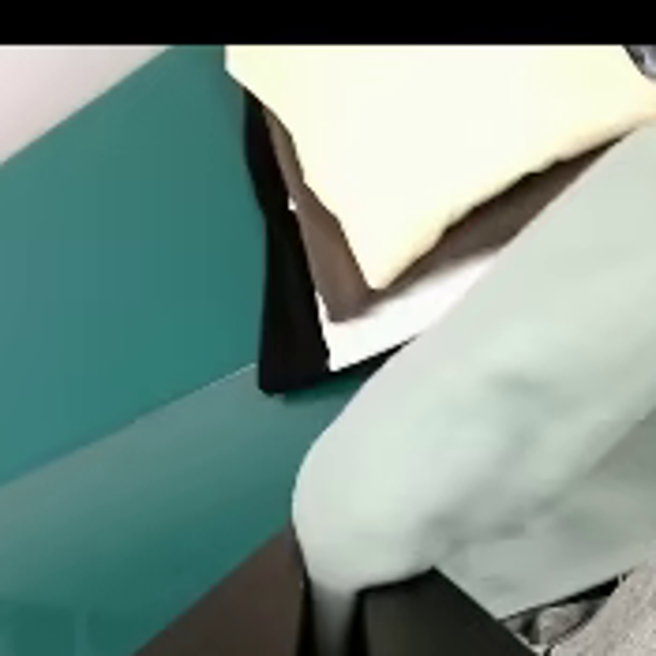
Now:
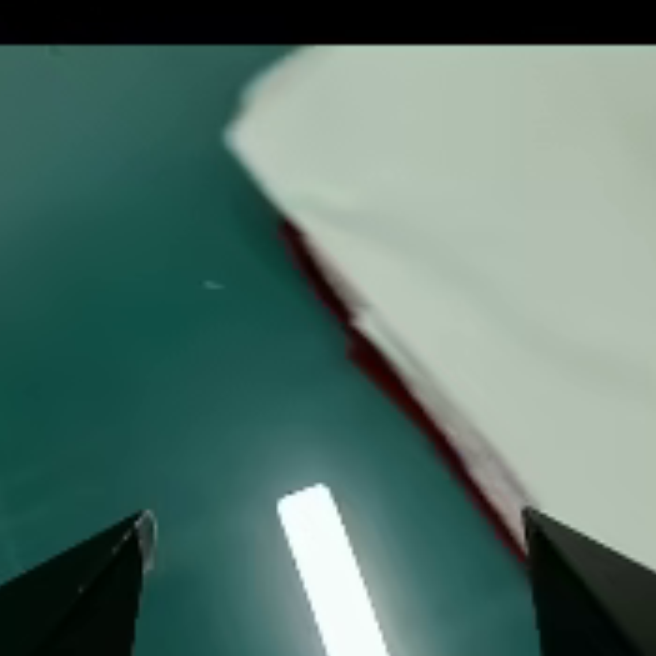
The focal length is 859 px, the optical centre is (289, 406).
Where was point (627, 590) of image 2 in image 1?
on the gripper
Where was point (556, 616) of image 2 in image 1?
on the gripper
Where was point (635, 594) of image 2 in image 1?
on the gripper
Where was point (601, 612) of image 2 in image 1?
on the gripper
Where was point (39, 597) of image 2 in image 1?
on the gripper
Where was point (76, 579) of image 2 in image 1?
on the gripper
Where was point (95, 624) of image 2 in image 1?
on the gripper
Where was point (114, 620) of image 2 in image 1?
on the gripper
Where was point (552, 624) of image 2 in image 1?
on the gripper
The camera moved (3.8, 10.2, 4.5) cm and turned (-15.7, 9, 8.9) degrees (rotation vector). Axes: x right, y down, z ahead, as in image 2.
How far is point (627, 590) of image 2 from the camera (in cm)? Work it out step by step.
Match in image 1: it moves with the camera, so can't triangulate
Depth by eye ≈ 12.6 cm
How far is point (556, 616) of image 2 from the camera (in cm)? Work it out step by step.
Match in image 1: it moves with the camera, so can't triangulate
Depth by eye ≈ 14.8 cm
